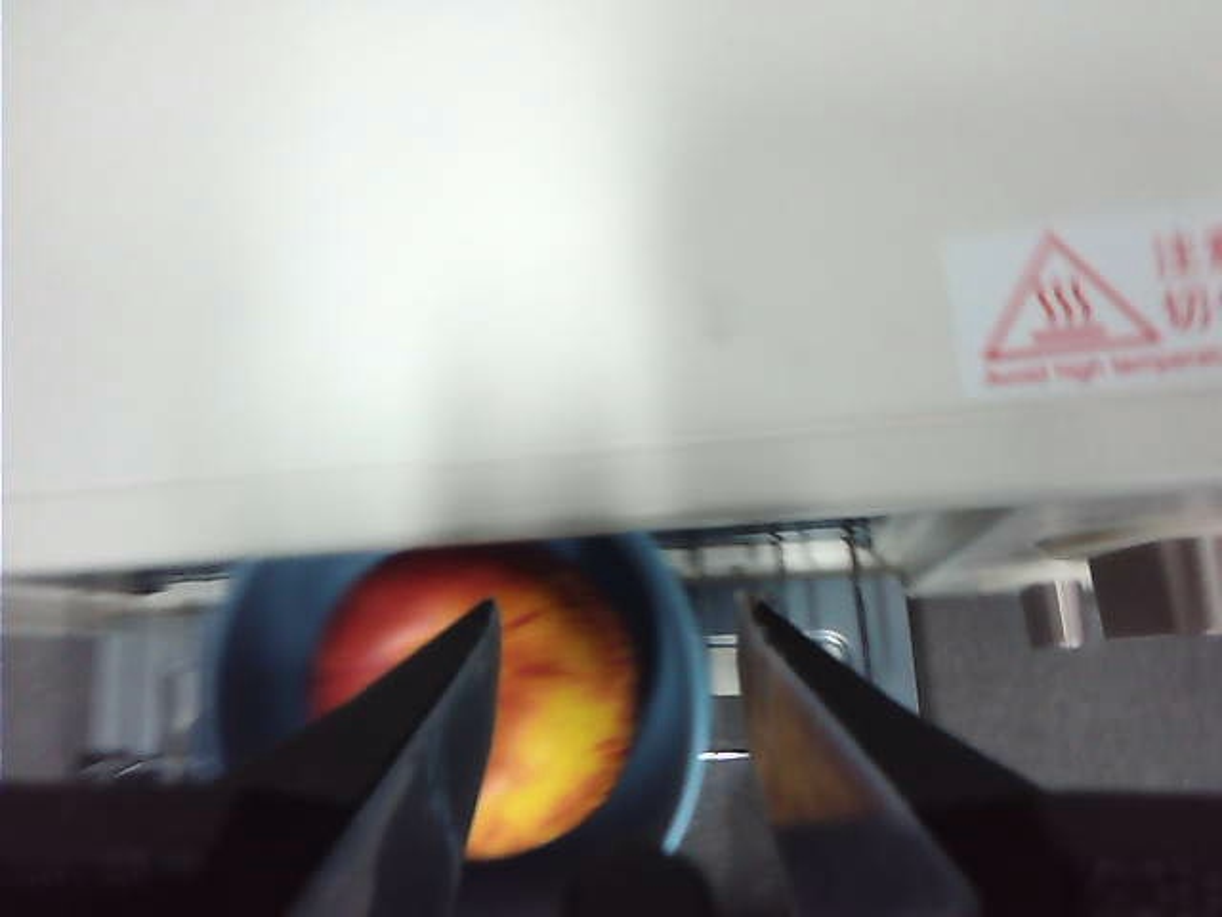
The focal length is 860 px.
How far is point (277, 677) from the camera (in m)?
0.21
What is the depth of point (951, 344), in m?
0.11
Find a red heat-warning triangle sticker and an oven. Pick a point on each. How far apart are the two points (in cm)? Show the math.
Red heat-warning triangle sticker: pixel (1081, 302), depth ~ 11.1 cm
Oven: pixel (478, 249), depth ~ 13.0 cm
Difference across the image ~ 8.2 cm
Depth difference = 13.0 - 11.1 = 1.9 cm
Straight-line distance = sqrt(difference across the image**2 + depth difference**2) = sqrt(8.2**2 + 1.9**2) = 8.4 cm
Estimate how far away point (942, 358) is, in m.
0.11
